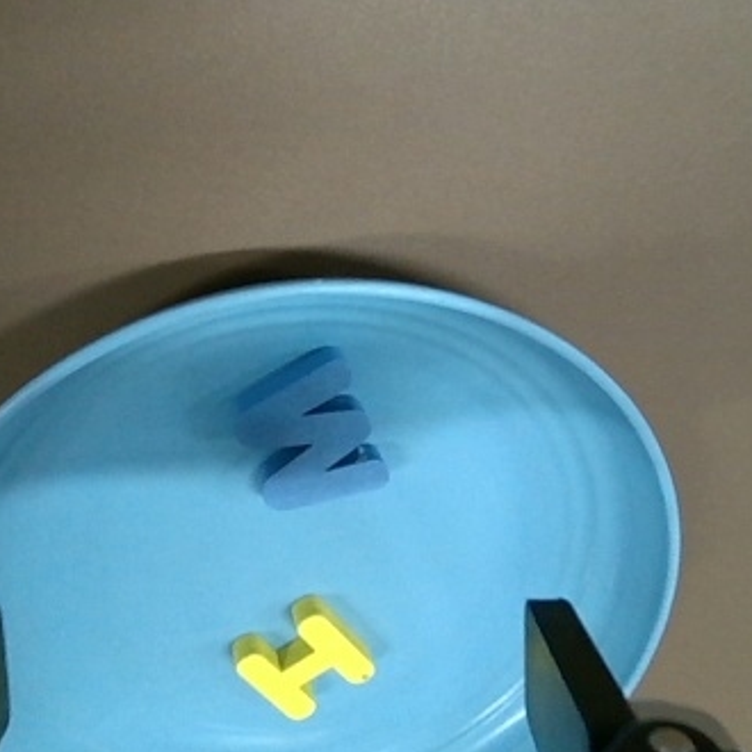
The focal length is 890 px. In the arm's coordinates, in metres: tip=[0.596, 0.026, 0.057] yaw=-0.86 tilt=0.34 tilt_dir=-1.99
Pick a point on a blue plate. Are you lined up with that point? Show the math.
Blue plate: pixel (595, 427)
Spot straight below the gripper: (243, 445)
Error right in the picture ≈ 0.086 m
Error up in the picture ≈ 0.001 m
Picture right, in the arm's axes = (cos(yaw), sin(yaw)) = (cos(-0.86), sin(-0.86)) = (0.652, -0.758)
Picture up, in the arm's axes = (-sin(yaw), cos(yaw)) = (0.758, 0.652)
Move = error right × picture right + error up × picture up = 0.086 × (0.652, -0.758) + 0.001 × (0.758, 0.652) = (0.057, -0.065) m
Target = tip + move = (0.596, 0.026) + (0.057, -0.065) = (0.653, -0.039) m
Length of the move = √(0.057² + (-0.065)²) = 0.086 m
Lined up (within 0.02 m)? 0.086 ≥ 0.02, so no
